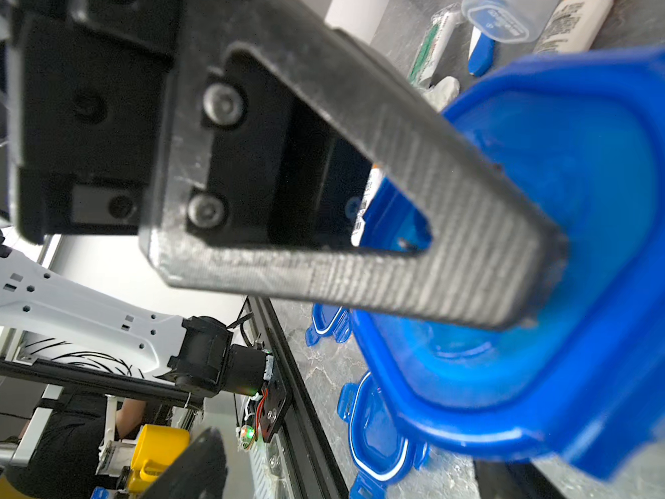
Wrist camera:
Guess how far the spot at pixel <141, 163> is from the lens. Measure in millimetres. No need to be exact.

79 mm

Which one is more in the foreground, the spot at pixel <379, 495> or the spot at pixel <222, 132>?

the spot at pixel <222, 132>

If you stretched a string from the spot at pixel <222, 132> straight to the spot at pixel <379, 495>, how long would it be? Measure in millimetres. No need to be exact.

275 mm

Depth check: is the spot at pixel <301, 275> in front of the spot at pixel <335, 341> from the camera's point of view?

yep

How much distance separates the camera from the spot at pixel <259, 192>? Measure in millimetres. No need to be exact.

79 mm

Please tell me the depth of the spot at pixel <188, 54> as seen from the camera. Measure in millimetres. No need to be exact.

66 mm

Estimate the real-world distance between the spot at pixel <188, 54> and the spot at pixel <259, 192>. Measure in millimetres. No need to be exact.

28 mm

